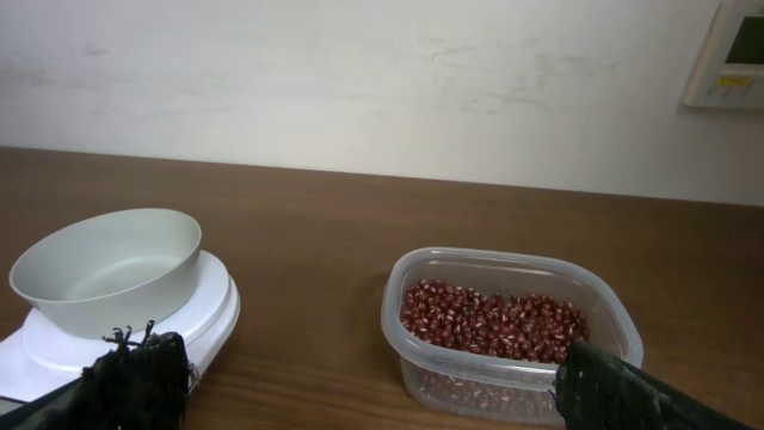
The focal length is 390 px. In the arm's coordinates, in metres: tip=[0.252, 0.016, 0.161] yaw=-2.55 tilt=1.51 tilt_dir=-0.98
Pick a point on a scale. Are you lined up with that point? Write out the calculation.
Scale: at (45, 356)
Spot straight below the gripper: below the picture
Gap right in the picture ~ -0.226 m
Gap up in the picture ~ 0.116 m
Picture right, in the arm's axes = (cos(yaw), sin(yaw)) = (cos(-2.55), sin(-2.55)) = (-0.830, -0.558)
Picture up, in the arm's axes = (-sin(yaw), cos(yaw)) = (0.558, -0.830)
Move = gap right * picture right + gap up * picture up = -0.226 * (-0.830, -0.558) + 0.116 * (0.558, -0.830) = (0.252, 0.030) m
Target = tip + move = (0.252, 0.016) + (0.252, 0.030) = (0.504, 0.046) m
Length of the move = sqrt(0.252**2 + 0.030**2) = 0.254 m
Lined up (within 0.02 m)? 0.254 >= 0.02, so no
